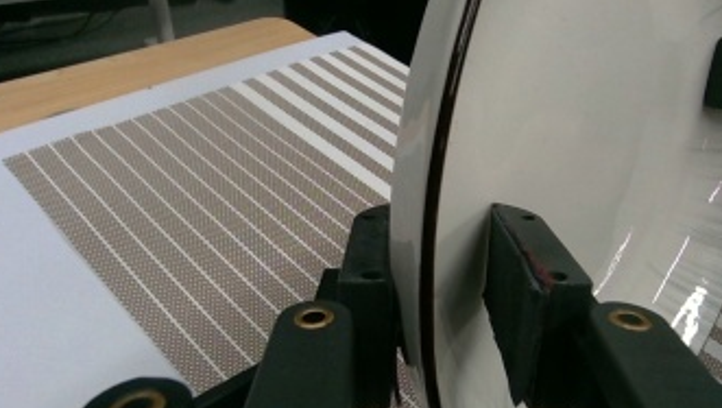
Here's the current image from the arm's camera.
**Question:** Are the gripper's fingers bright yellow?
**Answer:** No, the gripper's fingers are black or very dark.

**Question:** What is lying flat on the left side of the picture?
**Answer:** It is a white sheet printed with brownish patterned strips.

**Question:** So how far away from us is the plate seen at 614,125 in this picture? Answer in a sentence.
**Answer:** It's 15.0cm away.

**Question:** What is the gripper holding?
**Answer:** The gripper is holding a pale, glossy plate or shallow dish with a dark rim.

